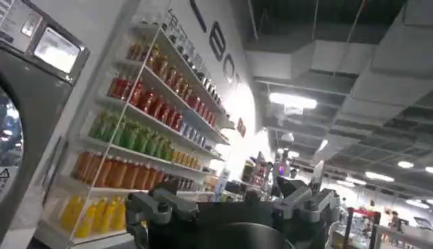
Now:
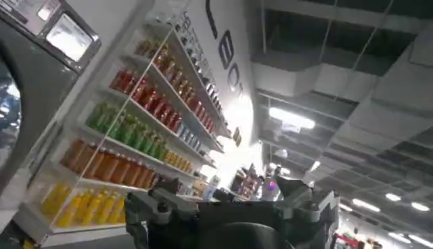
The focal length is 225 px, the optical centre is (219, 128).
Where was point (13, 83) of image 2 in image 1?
[10, 102]
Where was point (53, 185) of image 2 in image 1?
[68, 198]
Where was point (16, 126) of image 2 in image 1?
[20, 146]
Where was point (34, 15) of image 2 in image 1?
[19, 33]
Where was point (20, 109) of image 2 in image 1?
[21, 129]
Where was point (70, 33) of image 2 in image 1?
[56, 46]
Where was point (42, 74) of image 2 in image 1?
[36, 90]
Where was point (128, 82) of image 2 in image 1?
[124, 88]
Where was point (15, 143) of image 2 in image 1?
[21, 163]
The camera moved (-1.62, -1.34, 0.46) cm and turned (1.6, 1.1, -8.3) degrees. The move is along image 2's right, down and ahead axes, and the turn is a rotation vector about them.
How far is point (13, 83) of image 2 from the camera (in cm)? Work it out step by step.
Match in image 1: (10, 102)
Lens distortion: small
Corrected for the turn = (10, 102) rotated by (-1.6, -1.1, 8.3) degrees = (8, 77)
Shift in y = 77 - 83 = -6 px, too small to triangulate
Estimated depth ~ 54.2 cm
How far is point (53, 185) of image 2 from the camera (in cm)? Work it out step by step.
Match in image 1: (68, 198)
Lens distortion: small
Corrected for the turn = (68, 198) rotated by (-1.6, -1.1, 8.3) degrees = (51, 183)
Shift in x = 51 - 53 = -2 px, too small to triangulate
Estimated depth ~ 152.8 cm
